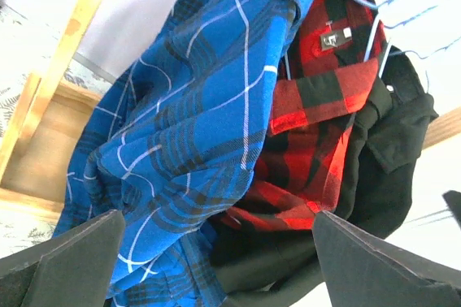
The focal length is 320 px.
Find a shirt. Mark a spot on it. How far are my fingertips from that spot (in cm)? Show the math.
Where the fingertips would meet: pixel (217, 212), depth ≈ 14.9 cm
Shirt: pixel (299, 166), depth ≈ 33.8 cm
Ahead = object depth - fingertip depth = 33.8 - 14.9 = 18.9 cm
Right of the fingertips ≈ 8.3 cm
Down from the fingertips ≈ -2.5 cm
Straight-line distance = √(ahead² + right² + down²) = √(18.9² + 8.3² + (-2.5)²) = 20.8 cm
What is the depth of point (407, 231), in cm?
100.2
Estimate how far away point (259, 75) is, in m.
0.206
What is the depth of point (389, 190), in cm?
33.6
